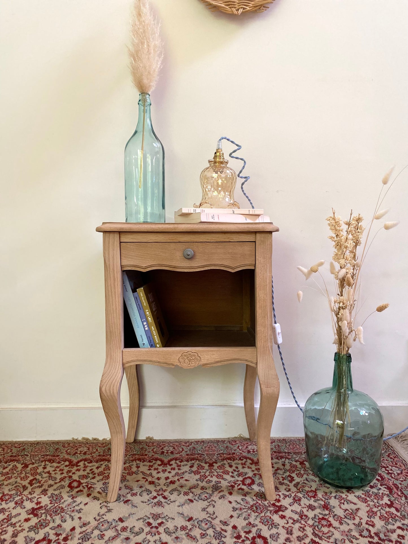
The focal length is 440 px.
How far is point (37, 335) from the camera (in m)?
1.346
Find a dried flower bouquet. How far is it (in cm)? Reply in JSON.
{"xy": [348, 293], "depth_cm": 108.3}
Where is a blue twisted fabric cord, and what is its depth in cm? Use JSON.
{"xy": [241, 170], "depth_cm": 121.1}
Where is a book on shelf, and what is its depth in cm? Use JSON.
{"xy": [221, 218], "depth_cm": 103.2}
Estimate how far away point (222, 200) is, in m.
1.181
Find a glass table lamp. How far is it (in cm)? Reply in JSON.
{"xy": [217, 183], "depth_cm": 119.1}
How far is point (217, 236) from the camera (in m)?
1.038
